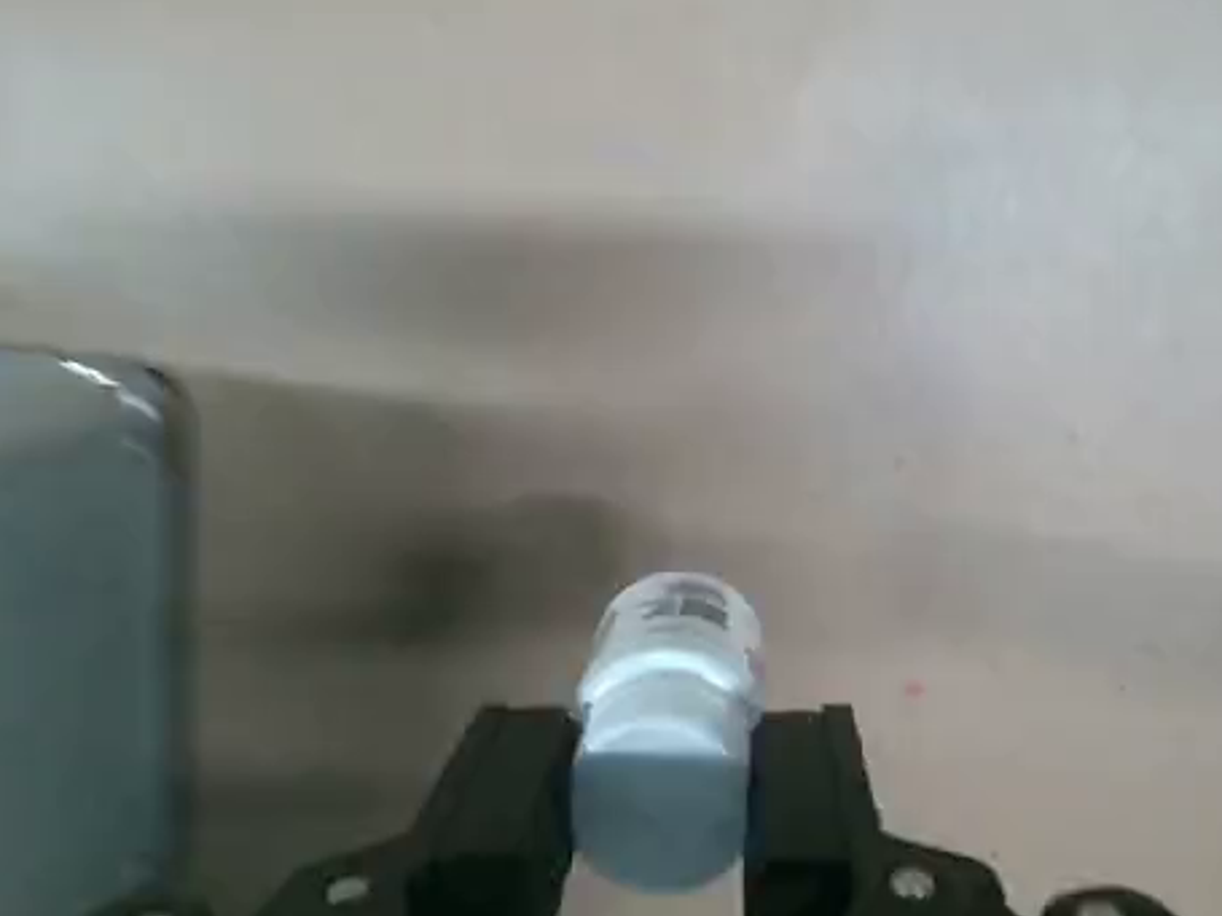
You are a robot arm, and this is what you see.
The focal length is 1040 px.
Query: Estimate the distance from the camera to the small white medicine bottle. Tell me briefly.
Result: Somewhere near 13.3 centimeters.
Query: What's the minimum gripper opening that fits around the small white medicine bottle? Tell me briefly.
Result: 2.1 centimeters
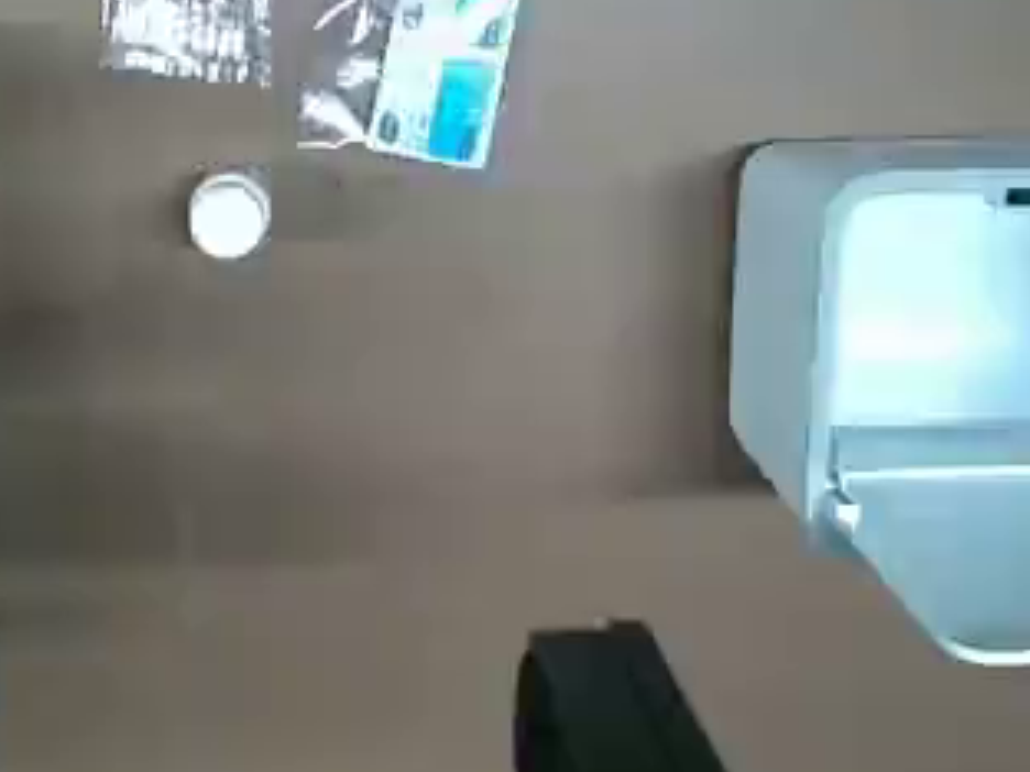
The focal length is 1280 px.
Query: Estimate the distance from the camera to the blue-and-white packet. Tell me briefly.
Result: Somewhere near 55.1 centimeters.
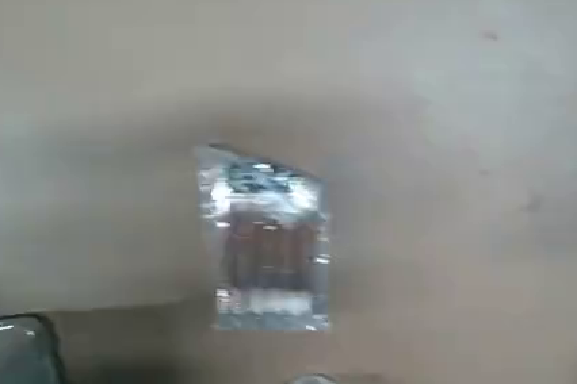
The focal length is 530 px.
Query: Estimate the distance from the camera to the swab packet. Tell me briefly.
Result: Somewhere near 32.9 centimeters.
